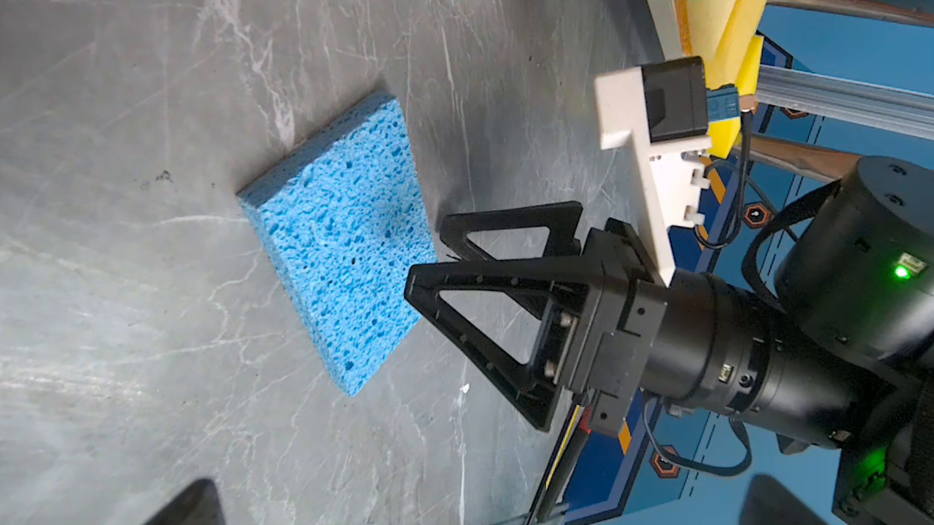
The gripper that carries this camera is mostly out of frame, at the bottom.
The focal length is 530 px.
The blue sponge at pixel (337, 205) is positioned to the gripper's left.
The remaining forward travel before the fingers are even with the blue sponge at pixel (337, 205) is 13.5 centimeters.
